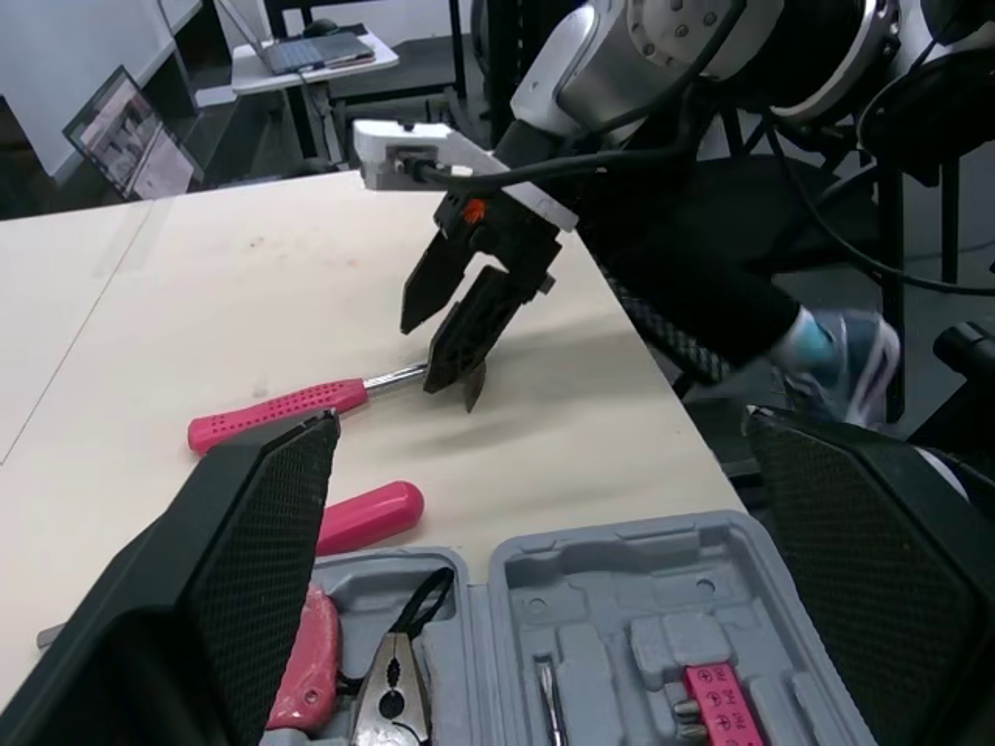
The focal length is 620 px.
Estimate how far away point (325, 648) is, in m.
0.228
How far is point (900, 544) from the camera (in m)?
0.065
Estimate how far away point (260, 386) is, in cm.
38.1
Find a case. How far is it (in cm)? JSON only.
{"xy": [627, 605], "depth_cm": 24.2}
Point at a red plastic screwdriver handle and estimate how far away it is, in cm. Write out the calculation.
Position in the image: (344, 395)
Endpoints: (188, 439), (364, 387)
Size in pixels = √((364 - 188)² + (439 - 387)²) = 184 px
True size ≈ 10.0 cm
Depth = focal length · true size / size in pixels = 620 · 10.0 / 184 = 33.7 cm
